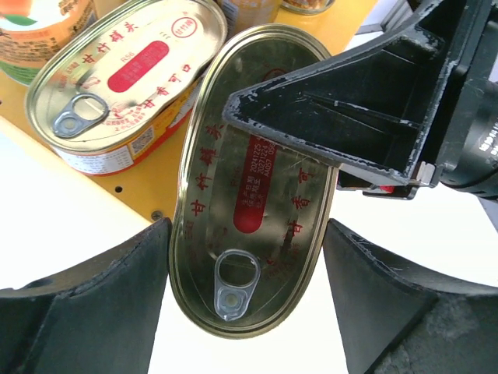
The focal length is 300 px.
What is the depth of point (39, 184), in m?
0.516
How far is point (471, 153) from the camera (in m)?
0.148
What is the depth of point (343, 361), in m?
0.536
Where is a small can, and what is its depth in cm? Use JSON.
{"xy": [36, 27], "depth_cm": 16.7}
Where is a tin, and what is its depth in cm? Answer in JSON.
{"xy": [254, 198], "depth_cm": 14.1}
